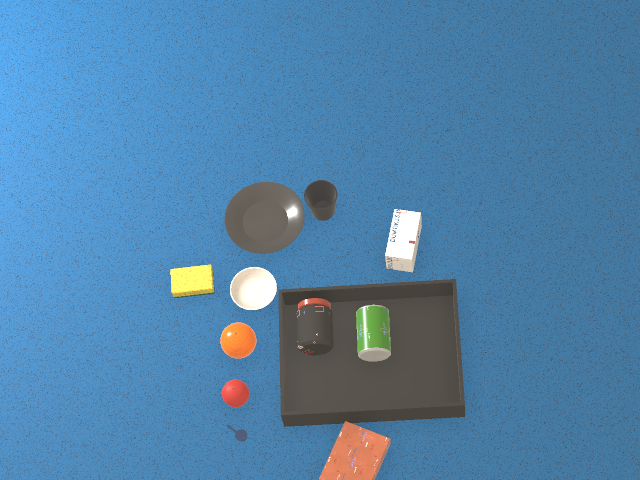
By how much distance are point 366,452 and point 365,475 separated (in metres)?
0.052

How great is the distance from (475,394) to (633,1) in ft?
3.615

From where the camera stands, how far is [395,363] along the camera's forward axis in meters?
3.696

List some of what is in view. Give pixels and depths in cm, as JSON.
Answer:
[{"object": "jar", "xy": [314, 326], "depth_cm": 366.3}, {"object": "box", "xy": [403, 240], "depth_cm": 375.1}]

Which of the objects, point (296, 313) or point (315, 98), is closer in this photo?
point (296, 313)

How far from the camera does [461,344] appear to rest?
3.706 meters

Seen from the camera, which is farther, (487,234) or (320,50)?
(320,50)

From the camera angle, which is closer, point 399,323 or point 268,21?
point 399,323

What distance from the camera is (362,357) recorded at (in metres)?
3.674

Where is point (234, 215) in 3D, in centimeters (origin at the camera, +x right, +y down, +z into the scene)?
(-20.1, -5.8, 387.8)

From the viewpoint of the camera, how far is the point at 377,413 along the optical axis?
3595 mm

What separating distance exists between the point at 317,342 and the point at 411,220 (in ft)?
1.201

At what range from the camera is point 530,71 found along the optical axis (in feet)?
13.121

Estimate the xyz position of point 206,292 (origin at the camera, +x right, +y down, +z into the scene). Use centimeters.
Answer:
(-26.1, 12.1, 379.8)

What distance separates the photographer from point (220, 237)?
3871 mm

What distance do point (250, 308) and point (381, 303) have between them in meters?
0.299

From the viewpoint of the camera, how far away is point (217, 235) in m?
3.874

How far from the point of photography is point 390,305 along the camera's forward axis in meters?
3.758
